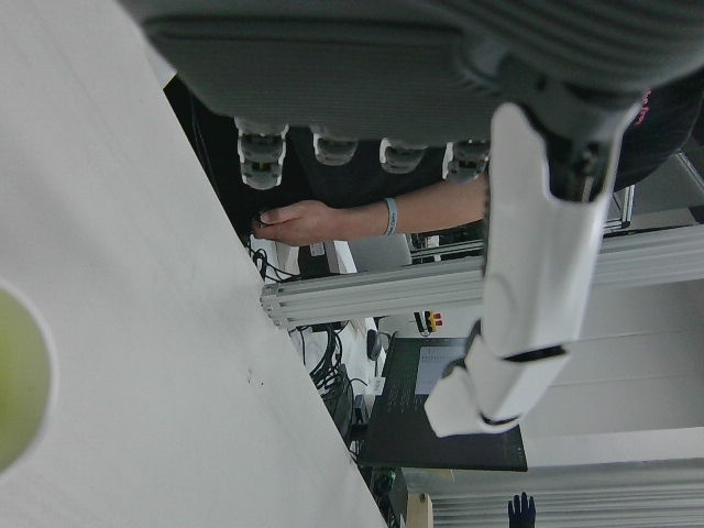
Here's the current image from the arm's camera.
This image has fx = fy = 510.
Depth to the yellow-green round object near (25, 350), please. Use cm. 25.2
